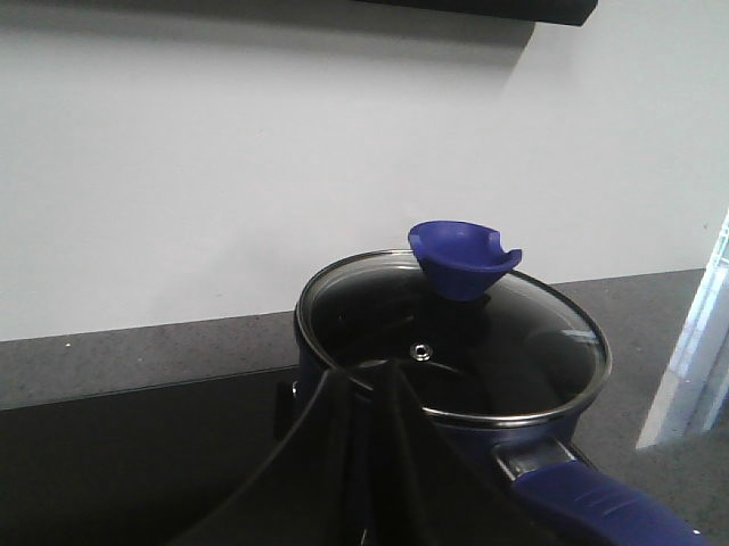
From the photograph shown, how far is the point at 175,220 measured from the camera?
50.0cm

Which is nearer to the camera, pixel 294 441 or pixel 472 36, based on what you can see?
pixel 294 441

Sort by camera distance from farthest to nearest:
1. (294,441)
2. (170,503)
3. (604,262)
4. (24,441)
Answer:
(604,262) → (24,441) → (170,503) → (294,441)

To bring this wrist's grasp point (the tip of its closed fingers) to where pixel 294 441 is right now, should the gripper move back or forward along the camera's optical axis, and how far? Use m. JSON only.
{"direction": "back", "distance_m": 0.033}

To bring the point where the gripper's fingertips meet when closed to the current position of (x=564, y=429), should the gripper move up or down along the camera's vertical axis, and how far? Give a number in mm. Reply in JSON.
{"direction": "down", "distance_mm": 48}

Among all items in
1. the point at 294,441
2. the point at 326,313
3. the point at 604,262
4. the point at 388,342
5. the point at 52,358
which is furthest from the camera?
the point at 604,262

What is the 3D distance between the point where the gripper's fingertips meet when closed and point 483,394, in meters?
0.15

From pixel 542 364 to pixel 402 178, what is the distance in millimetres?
318

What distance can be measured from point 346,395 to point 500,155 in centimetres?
53.9

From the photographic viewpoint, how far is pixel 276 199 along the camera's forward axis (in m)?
0.53

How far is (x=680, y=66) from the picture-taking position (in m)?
0.64

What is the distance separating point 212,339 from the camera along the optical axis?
52.4cm

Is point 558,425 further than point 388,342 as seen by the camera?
No

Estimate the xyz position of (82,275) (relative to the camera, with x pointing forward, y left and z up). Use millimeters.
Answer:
(490, 245, -22)

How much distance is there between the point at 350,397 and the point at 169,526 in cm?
31.2

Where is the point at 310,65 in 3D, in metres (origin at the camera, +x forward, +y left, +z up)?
(0.489, 0.048, 0.161)

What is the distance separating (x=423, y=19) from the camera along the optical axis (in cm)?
51.1

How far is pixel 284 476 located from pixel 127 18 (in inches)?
17.21

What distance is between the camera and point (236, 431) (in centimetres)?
42.5

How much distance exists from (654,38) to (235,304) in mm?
529

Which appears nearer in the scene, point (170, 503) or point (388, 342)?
point (388, 342)

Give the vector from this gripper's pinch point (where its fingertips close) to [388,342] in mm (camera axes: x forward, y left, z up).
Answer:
(163, -12, -13)

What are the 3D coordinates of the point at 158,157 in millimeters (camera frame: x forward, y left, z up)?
(472, 172, 78)

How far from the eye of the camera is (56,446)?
1.296 ft

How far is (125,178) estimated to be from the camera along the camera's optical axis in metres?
0.47

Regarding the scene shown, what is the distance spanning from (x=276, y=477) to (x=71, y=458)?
1.254 feet

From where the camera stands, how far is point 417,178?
22.62 inches
